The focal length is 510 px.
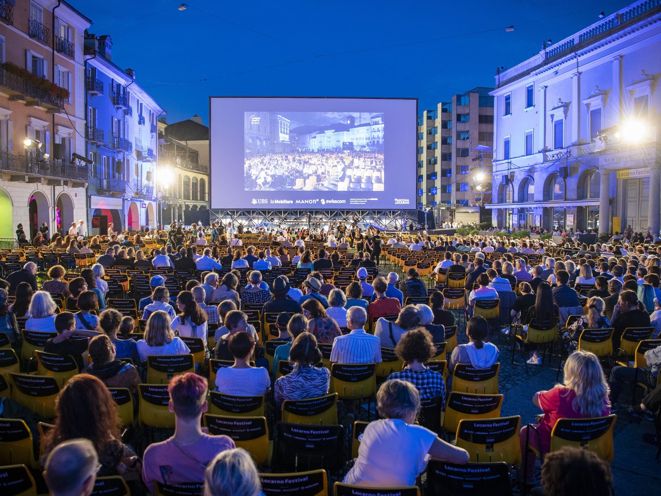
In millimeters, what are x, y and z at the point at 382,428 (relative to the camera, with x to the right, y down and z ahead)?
(298, 1030, 2937)

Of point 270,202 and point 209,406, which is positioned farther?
point 270,202

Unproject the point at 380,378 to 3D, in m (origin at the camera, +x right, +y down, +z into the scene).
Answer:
(0.54, 1.42, 5.58)

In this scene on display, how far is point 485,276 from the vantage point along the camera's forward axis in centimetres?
896

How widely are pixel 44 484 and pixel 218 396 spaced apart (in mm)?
1299

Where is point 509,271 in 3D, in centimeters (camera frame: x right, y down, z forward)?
(360, 48, 1041)

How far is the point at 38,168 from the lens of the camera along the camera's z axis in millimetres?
24848

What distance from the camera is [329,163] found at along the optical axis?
35066 millimetres

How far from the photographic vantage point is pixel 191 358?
4990 millimetres

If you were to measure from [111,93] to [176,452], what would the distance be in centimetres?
3681

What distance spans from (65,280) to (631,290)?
10065mm

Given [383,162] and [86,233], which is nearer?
[86,233]

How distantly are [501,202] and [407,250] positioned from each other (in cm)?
3028

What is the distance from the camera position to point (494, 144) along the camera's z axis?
46968 millimetres

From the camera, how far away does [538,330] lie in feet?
24.4

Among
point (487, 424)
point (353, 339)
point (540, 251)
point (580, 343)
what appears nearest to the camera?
point (487, 424)

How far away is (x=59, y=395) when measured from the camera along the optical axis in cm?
282

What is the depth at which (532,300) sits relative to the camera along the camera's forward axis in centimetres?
814

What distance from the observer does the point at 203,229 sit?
31532 millimetres

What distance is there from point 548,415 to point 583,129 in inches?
1409

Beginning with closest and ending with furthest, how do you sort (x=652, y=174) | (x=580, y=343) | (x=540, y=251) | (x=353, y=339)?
(x=353, y=339)
(x=580, y=343)
(x=540, y=251)
(x=652, y=174)

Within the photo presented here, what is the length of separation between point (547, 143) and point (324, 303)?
3564cm

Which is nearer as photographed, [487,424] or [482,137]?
[487,424]
